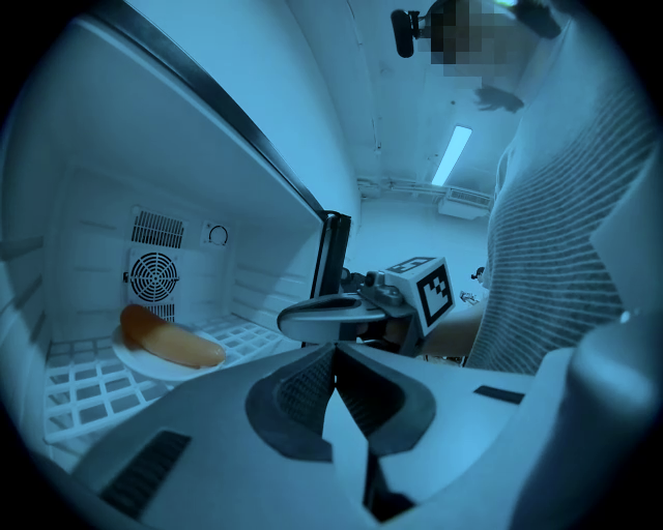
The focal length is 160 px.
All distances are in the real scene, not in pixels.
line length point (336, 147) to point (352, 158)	0.63 metres
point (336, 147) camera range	1.73 metres
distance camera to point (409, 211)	3.20 metres
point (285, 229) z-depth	0.30 metres
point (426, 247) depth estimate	3.04 metres
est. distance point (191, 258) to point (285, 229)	0.19 metres
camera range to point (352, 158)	2.24 metres
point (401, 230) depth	3.23 metres
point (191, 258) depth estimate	0.23 metres
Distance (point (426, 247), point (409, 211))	0.89 metres
